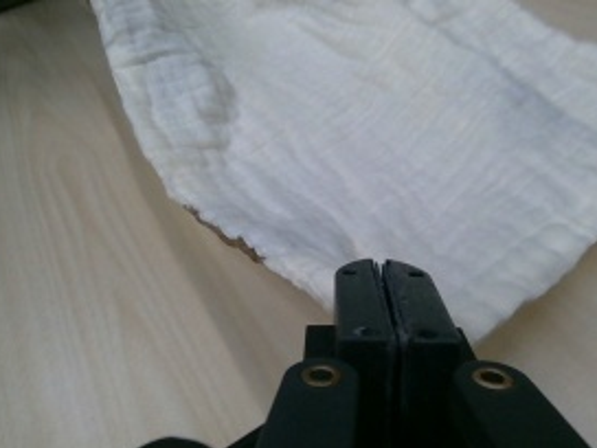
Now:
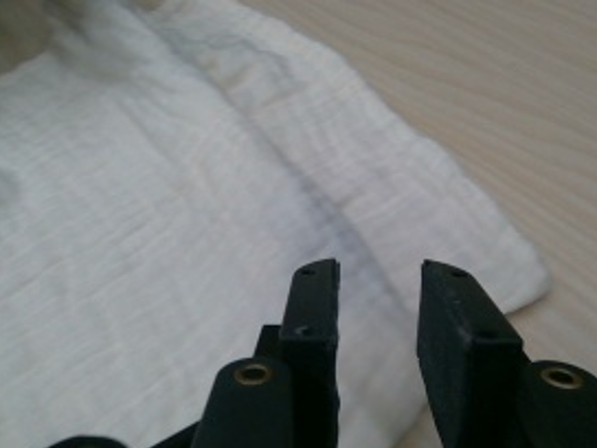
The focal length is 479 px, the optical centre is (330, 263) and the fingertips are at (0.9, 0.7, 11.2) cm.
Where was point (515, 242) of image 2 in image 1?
out of view
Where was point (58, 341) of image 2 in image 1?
[297, 183]
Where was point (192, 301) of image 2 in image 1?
[405, 152]
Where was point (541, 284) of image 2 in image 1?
out of view
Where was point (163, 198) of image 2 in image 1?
[359, 88]
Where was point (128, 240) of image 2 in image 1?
[337, 119]
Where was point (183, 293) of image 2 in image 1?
[396, 148]
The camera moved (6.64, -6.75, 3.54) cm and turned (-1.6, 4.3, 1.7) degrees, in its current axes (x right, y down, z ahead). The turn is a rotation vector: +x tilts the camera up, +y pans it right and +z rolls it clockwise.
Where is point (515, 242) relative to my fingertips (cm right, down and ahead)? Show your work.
In image 1: out of view, so can't triangulate
Depth by eye ≈ 18.4 cm
Right of the camera = (x - centre x) * depth / focal length = (515 - 330) * 18.4 / 479 = 7.1 cm
Down from the camera = (y - centre y) * depth / focal length = (242 - 263) * 18.4 / 479 = -0.8 cm
Offset = (right, down, depth) - fingertips = (7.1, -0.8, 18.4) - (0.9, 0.7, 11.2) = (6.2, -1.5, 7.2) cm
Between the fingers? no
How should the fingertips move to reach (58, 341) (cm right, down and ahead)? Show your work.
In image 1: (297, 183)
Lens distortion: small
With the camera's turn undone = (297, 183) rotated by (1.6, -4.3, -1.7) degrees = (258, 170)
Parallax in x = 258 - 58 = 200 px
Pixels from centre = 258 - 330 = -72 px
Depth = (focal length * move right - pixels from centre * move ahead) / parallax = (479 * 6.64 - (-72) * 3.54) / 200 = (3180.56 - (-254.88)) / 200 = 3435.44 / 200 = 17.2 cm
Right of the camera = (x - centre x) * depth / focal length = (58 - 330) * 17.2 / 479 = -9.8 cm
Down from the camera = (y - centre y) * depth / focal length = (341 - 263) * 17.2 / 479 = 2.8 cm
Offset = (right, down, depth) - fingertips = (-9.8, 2.8, 17.2) - (0.9, 0.7, 11.2) = (-10.7, 2.1, 6.0) cm
Between the fingers? no
